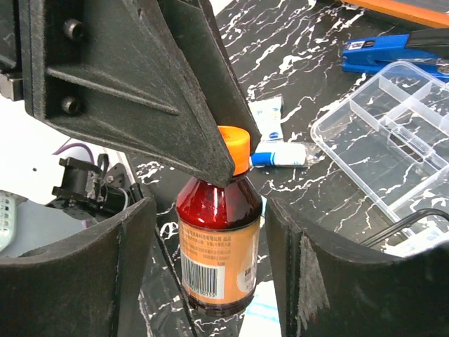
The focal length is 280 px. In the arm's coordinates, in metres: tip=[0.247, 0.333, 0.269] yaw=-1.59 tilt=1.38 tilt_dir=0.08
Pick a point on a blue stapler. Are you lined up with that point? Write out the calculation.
Blue stapler: at (424, 48)
Going straight down, the gripper lands at: (210, 202)
Offset right in the picture ≈ 0.186 m
Offset up in the picture ≈ 0.225 m
Picture right, in the arm's axes = (cos(yaw), sin(yaw)) = (cos(-1.59), sin(-1.59)) = (-0.019, -1.000)
Picture up, in the arm's axes = (-sin(yaw), cos(yaw)) = (1.000, -0.019)
Move = offset right × picture right + offset up × picture up = 0.186 × (-0.019, -1.000) + 0.225 × (1.000, -0.019) = (0.221, -0.190) m
Goal = tip + move = (0.247, 0.333) + (0.221, -0.190) = (0.468, 0.143) m
Distance to move = √(0.221² + (-0.190)²) = 0.291 m
Lined up (within 0.02 m)? 0.291 ≥ 0.02, so no
